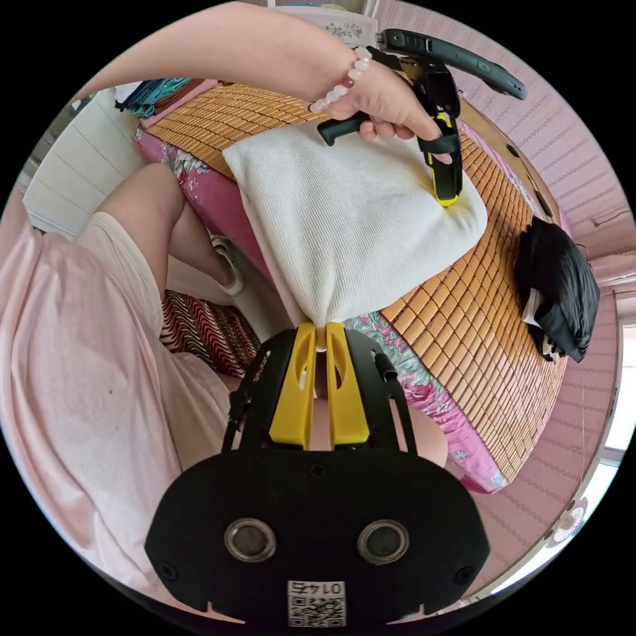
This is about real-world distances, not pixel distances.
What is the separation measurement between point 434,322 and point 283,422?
0.279 m

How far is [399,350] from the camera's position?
252 mm

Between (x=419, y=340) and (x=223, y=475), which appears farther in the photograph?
(x=419, y=340)

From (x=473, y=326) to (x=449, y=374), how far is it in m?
0.102

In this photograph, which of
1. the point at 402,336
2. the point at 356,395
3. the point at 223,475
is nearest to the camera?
the point at 223,475

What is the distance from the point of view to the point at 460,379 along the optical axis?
26.2 centimetres

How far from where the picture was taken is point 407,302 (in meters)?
0.254

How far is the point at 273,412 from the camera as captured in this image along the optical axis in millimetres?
66

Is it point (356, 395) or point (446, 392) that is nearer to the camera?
point (356, 395)

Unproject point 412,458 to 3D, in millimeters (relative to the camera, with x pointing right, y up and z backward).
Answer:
(29, -42, -45)

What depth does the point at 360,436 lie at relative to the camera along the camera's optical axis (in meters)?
0.059

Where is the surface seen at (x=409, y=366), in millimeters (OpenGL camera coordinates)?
(131, -60, -251)

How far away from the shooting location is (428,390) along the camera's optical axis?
0.254m

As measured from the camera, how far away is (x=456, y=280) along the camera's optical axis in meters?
0.269

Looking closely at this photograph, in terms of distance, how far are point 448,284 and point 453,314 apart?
0.168ft

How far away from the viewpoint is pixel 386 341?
251 mm

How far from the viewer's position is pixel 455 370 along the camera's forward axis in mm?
262

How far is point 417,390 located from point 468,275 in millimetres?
233

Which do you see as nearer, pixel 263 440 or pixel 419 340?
pixel 263 440

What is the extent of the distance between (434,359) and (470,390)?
0.379 feet

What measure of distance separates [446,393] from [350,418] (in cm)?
29.0

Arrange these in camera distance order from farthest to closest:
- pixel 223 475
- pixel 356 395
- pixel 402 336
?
pixel 402 336, pixel 356 395, pixel 223 475

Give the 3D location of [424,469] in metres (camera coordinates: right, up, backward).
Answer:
(0.032, -0.044, -0.041)
